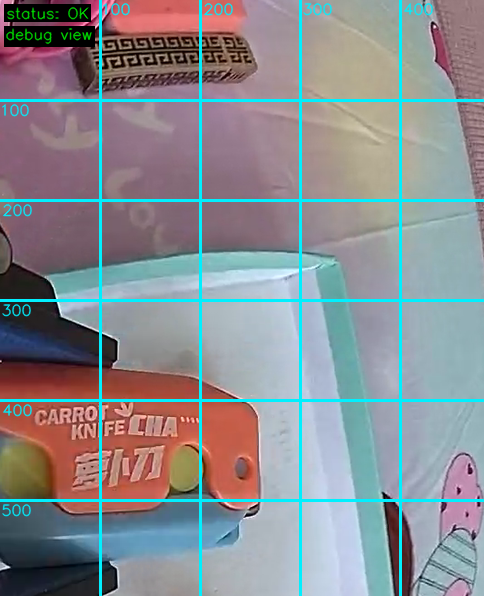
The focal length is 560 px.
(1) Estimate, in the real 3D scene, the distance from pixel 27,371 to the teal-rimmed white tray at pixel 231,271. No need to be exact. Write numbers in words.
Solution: Twelve centimetres.
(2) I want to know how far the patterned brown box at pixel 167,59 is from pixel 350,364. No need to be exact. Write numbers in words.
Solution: Fifteen centimetres.
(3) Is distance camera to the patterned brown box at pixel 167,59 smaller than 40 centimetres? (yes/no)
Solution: Yes.
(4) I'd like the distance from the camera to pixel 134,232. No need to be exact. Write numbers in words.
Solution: Twenty-one centimetres.
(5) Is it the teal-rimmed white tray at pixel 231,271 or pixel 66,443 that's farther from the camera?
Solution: The teal-rimmed white tray at pixel 231,271.
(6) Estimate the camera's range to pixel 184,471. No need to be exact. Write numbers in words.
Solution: Twelve centimetres.
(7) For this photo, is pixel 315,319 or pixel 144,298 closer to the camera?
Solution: Pixel 144,298.
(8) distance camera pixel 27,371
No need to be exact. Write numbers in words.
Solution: Ten centimetres.
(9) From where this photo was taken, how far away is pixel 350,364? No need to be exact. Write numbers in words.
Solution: Twenty-two centimetres.
